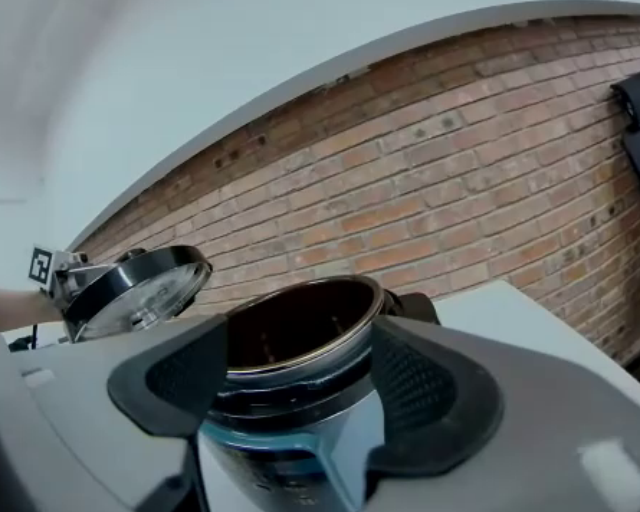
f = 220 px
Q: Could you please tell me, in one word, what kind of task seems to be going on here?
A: Cooking
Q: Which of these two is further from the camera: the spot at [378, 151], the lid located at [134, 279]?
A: The spot at [378, 151]
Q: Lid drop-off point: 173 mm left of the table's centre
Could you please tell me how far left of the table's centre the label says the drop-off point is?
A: 173 mm
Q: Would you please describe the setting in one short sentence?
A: It is an indoor space with a brick wall and a white table.
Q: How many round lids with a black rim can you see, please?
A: One lid
